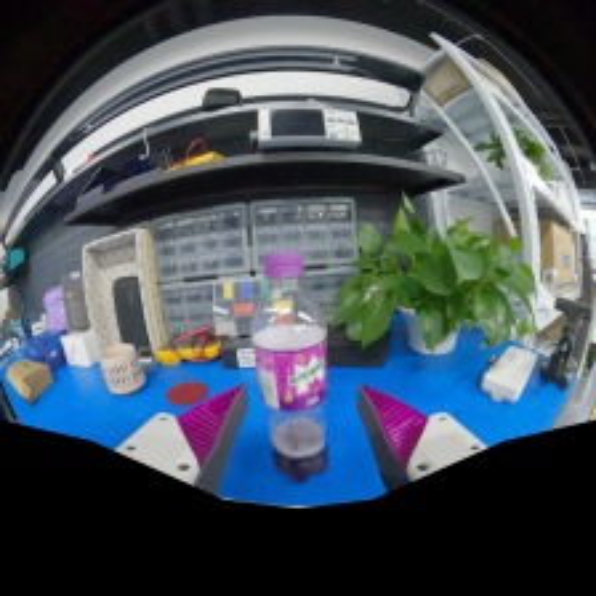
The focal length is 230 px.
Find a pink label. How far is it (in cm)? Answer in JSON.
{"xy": [294, 381], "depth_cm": 16.2}
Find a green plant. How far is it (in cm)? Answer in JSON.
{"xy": [397, 275], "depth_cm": 35.6}
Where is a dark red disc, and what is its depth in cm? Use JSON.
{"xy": [190, 392], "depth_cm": 38.4}
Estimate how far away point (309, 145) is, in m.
0.405
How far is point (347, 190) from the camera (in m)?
0.713
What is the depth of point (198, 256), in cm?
56.4
